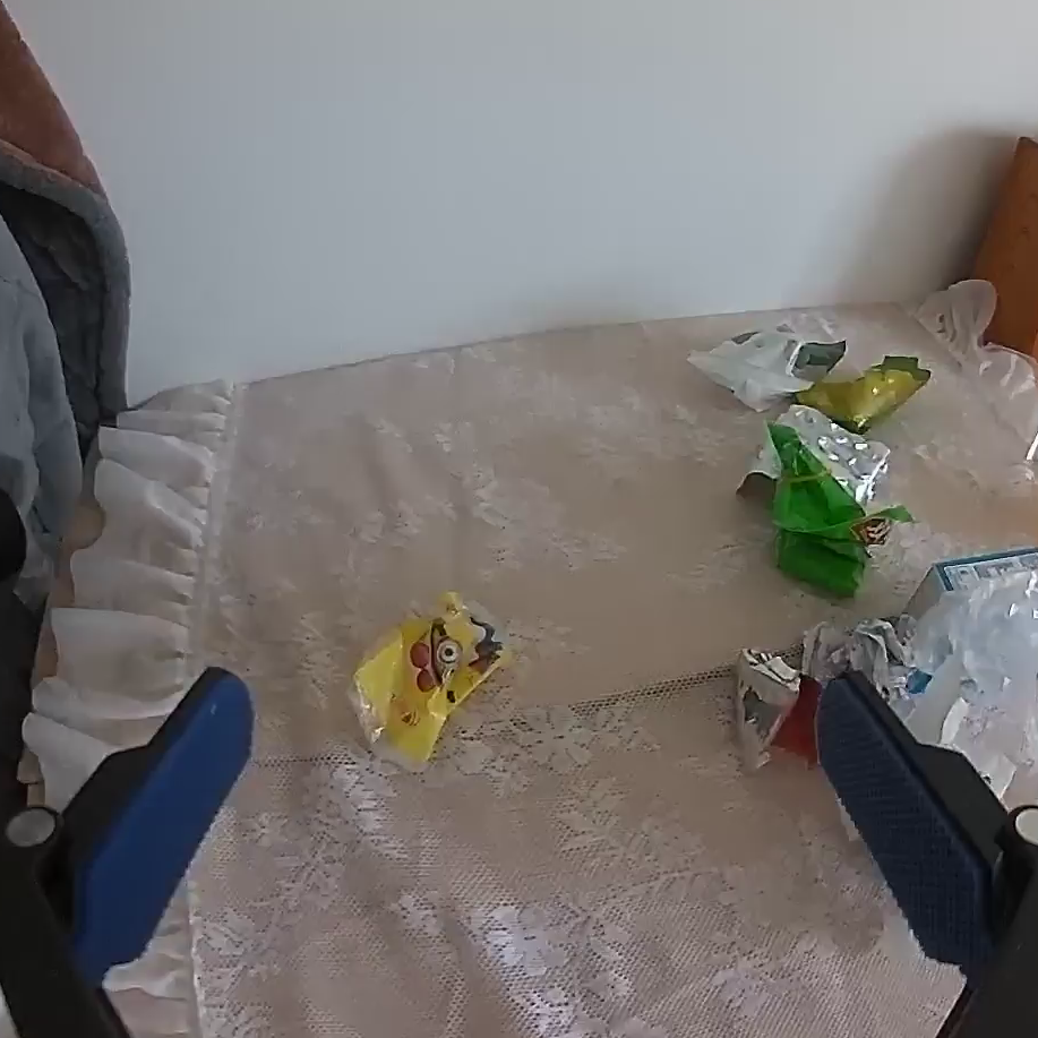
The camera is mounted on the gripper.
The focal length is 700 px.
- Reading this image like a line of English text, which would you reach first, the green snack packet at column 857, row 403 or the yellow cartoon wrapper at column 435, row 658?
- the yellow cartoon wrapper
- An arrow drawn on the photo from the green snack packet at column 857, row 403 to the yellow cartoon wrapper points which way horizontally, right or left?
- left
